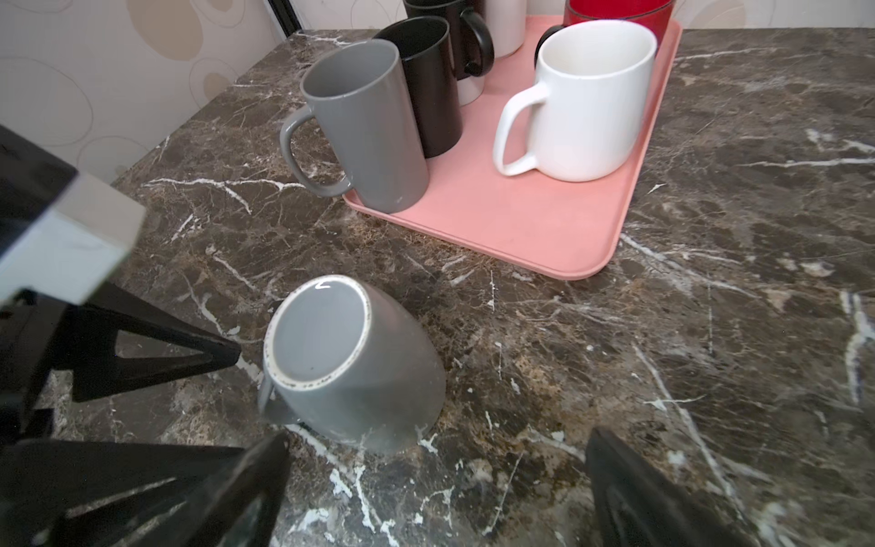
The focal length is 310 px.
[request] The pink tray at 521,222, left of the hand or right of it?
[reply] Right
[request] Project the fingertip-to-pink tray at 521,222 vector onto the approach axis: how long is it, in inches?
[reply] 7.8 inches
